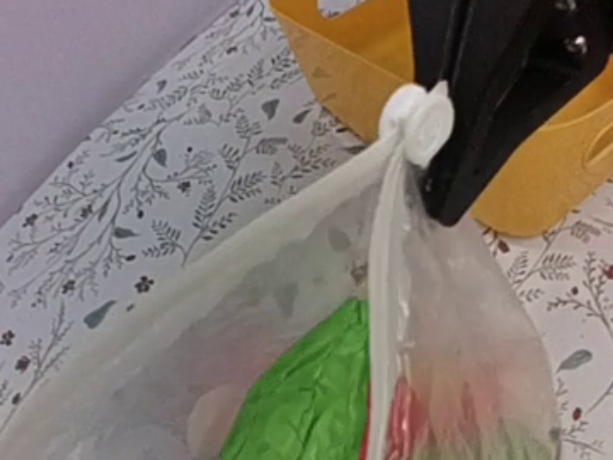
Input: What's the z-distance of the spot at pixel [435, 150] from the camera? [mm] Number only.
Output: 127
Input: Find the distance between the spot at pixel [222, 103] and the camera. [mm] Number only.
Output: 593
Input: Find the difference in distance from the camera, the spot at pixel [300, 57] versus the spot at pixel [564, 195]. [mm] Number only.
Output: 127
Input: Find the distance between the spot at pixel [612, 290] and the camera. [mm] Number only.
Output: 351
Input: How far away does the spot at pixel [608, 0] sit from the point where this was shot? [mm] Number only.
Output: 137
